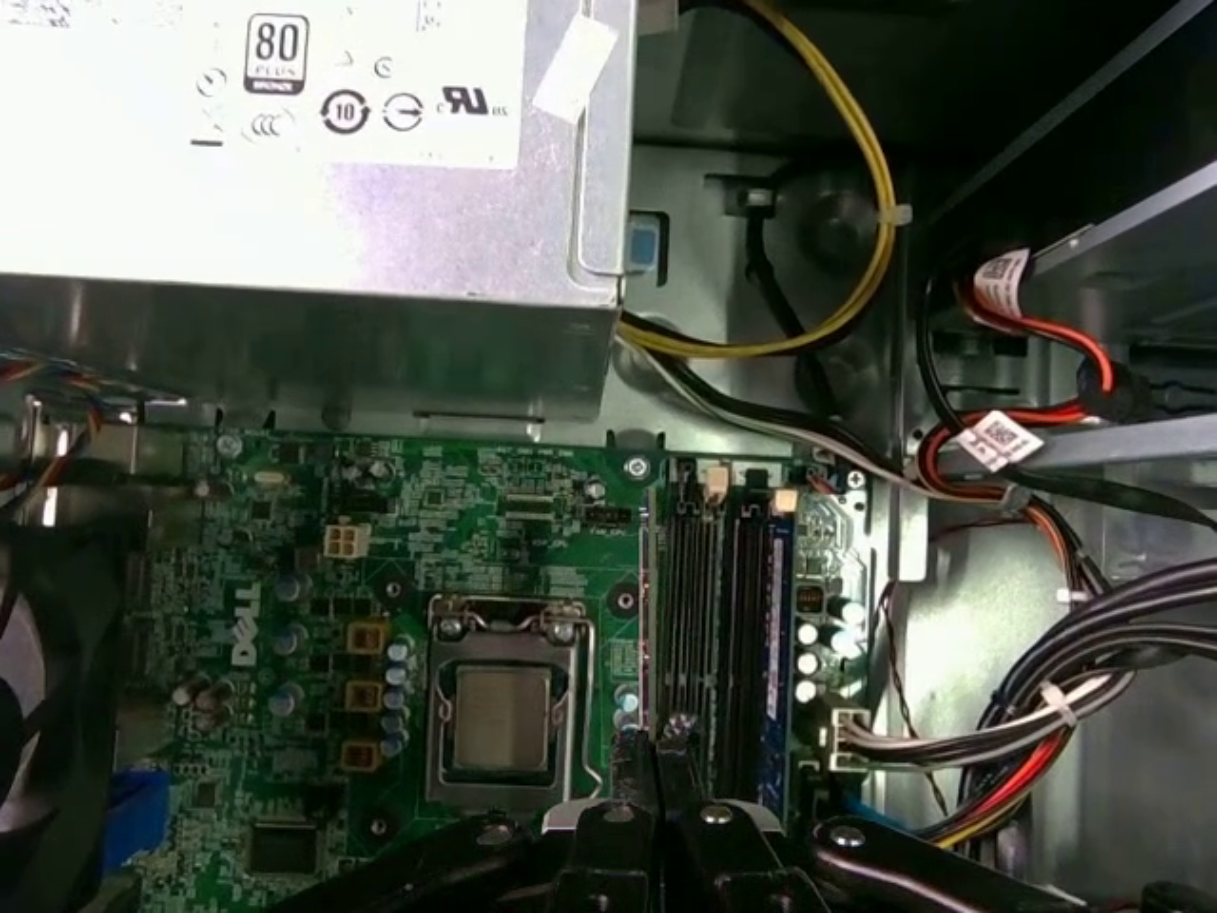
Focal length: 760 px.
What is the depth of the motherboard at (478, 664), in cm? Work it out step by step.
Real span: about 23.3 cm
Opposite edges: (135, 673), (863, 654)
Span in pixels = sqrt((863 - 135)^2 + (673 - 654)^2) = 728 px
Distance from the camera = focal length * real span / span in pixels = 760 * 23.3 / 728 = 24.3 cm
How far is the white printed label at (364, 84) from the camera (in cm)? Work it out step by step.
Real span: about 4.7 cm
Opposite edges: (189, 84), (521, 84)
Span in pixels = 521 - 189 = 332 px
Distance from the camera = focal length * real span / span in pixels = 760 * 4.7 / 332 = 10.8 cm
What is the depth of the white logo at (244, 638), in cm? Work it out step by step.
Real span: about 2.5 cm
Opposite edges: (242, 667), (248, 587)
Span in pixels = sqrt((248 - 242)^2 + (667 - 587)^2) = 80 px
Distance from the camera = focal length * real span / span in pixels = 760 * 2.5 / 80 = 23.8 cm
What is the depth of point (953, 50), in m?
0.20
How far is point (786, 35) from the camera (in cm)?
17.7
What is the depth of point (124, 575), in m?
0.19
